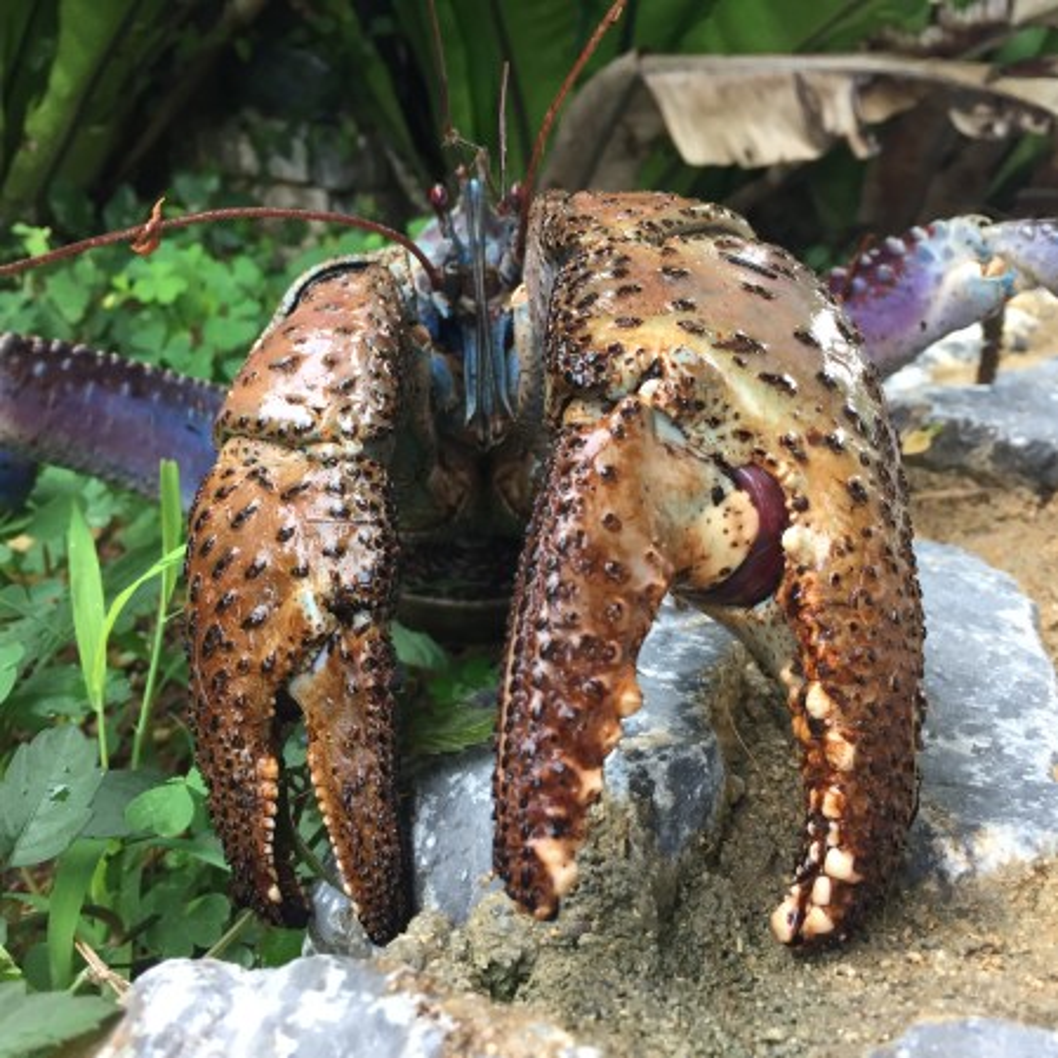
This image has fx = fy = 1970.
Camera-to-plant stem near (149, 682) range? 58 centimetres.
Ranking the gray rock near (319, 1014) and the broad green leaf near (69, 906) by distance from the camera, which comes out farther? The broad green leaf.
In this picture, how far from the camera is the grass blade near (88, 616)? 58 centimetres.
